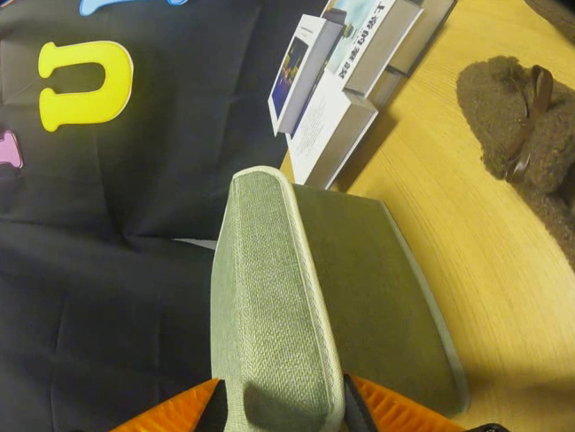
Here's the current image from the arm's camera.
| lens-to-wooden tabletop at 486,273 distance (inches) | 6.9 |
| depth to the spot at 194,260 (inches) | 40.5 |
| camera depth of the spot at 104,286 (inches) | 33.4 |
